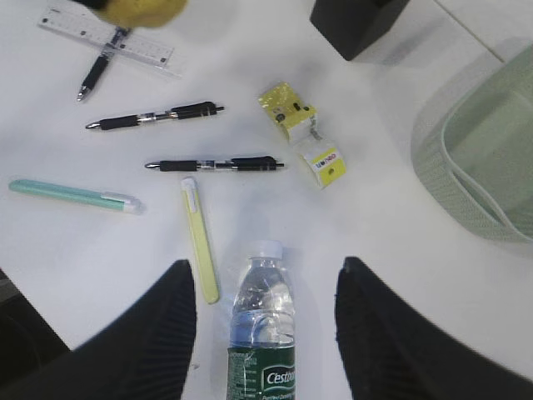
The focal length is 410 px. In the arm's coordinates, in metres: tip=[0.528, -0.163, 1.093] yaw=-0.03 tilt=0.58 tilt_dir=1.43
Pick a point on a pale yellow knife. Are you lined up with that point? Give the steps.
Pale yellow knife: at (189, 189)
Where the gripper would land: (237, 252)
Error right in the picture ≈ -0.050 m
Error up in the picture ≈ 0.065 m
Picture right, in the arm's axes = (cos(yaw), sin(yaw)) = (cos(-0.03), sin(-0.03)) = (1.000, -0.030)
Picture up, in the arm's axes = (-sin(yaw), cos(yaw)) = (0.030, 1.000)
Move = error right · picture right + error up · picture up = -0.050 · (1.000, -0.030) + 0.065 · (0.030, 1.000) = (-0.048, 0.067) m
New position = tip + move = (0.528, -0.163) + (-0.048, 0.067) = (0.480, -0.096) m
Length of the move = √((-0.048)² + 0.067²) = 0.082 m
Lined up (within 0.02 m)? 0.082 ≥ 0.02, so no
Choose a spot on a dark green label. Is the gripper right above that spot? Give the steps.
Dark green label: at (260, 372)
Where the gripper would land: (237, 252)
Error right in the picture ≈ 0.018 m
Error up in the picture ≈ -0.099 m
Picture right, in the arm's axes = (cos(yaw), sin(yaw)) = (cos(-0.03), sin(-0.03)) = (1.000, -0.030)
Picture up, in the arm's axes = (-sin(yaw), cos(yaw)) = (0.030, 1.000)
Move = error right · picture right + error up · picture up = 0.018 · (1.000, -0.030) + (-0.099) · (0.030, 1.000) = (0.015, -0.100) m
New position = tip + move = (0.528, -0.163) + (0.015, -0.100) = (0.543, -0.263) m
Length of the move = √(0.015² + (-0.100)²) = 0.101 m
Lined up (within 0.02 m)? 0.101 ≥ 0.02, so no
